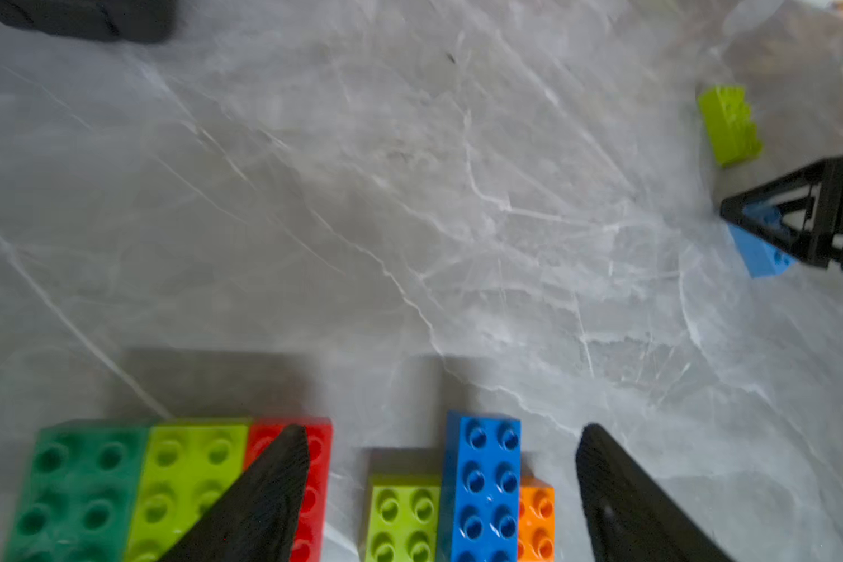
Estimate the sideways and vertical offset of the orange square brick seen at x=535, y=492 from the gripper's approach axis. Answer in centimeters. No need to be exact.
5cm to the right; 11cm down
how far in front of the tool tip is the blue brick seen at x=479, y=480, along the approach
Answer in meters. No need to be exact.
roughly 0.04m
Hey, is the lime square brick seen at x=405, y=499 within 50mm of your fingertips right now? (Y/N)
N
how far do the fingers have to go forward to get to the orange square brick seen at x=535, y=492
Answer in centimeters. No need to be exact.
roughly 5cm
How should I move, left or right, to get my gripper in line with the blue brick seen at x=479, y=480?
right
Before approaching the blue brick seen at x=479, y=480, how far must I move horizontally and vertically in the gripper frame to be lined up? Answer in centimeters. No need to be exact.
2cm to the right; 8cm down
